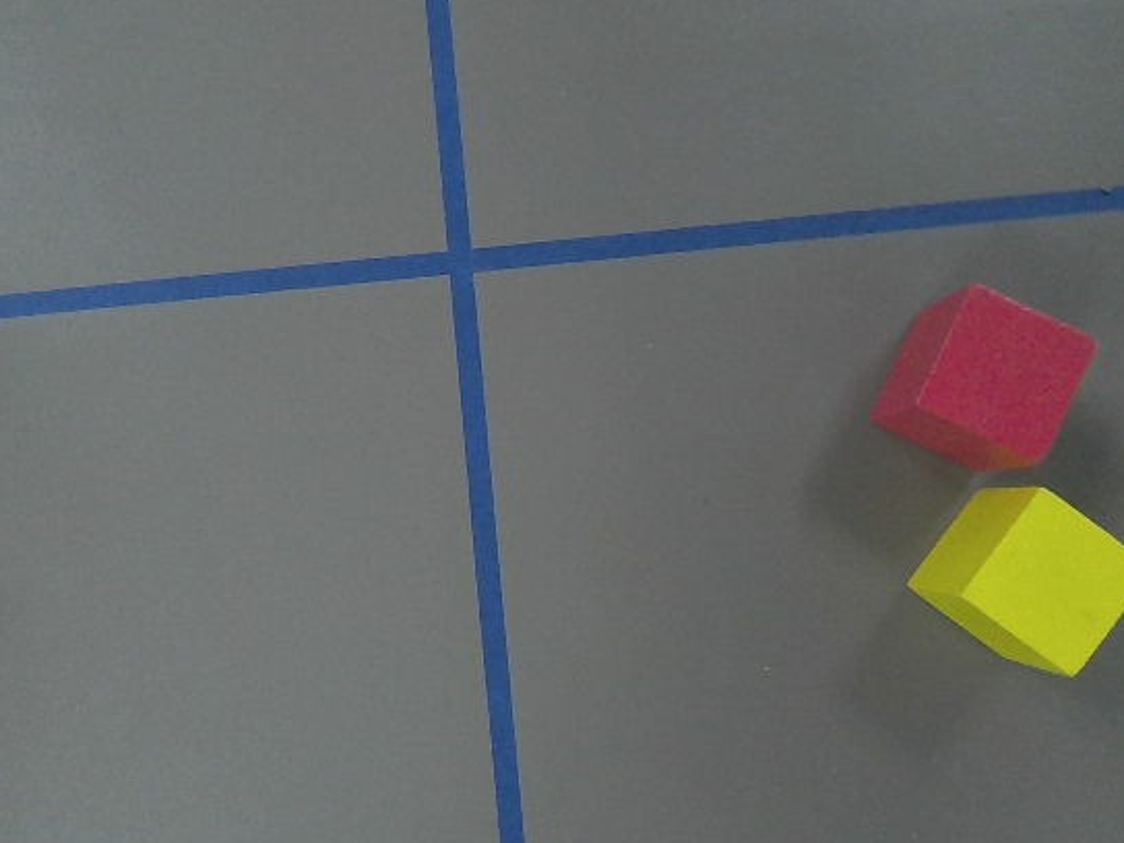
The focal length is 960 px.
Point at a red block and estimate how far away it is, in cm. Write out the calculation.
Position in the image: (988, 372)
Edge pixels: (903, 343), (1065, 416)
Size in pixels = √((1065 - 903)² + (416 - 343)²) = 178 px
Real size ≈ 6.4 cm
Depth = focal length · real size / size in pixels = 960 · 6.4 / 178 = 34.5 cm
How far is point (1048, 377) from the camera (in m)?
0.341
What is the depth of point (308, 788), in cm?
39.2
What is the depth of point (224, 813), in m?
0.393
